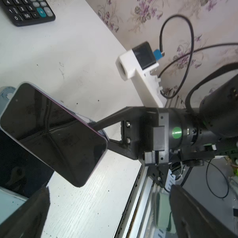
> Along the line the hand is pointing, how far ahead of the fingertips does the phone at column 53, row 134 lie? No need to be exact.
about 8 centimetres
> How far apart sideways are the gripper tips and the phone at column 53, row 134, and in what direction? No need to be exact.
left: 7 centimetres
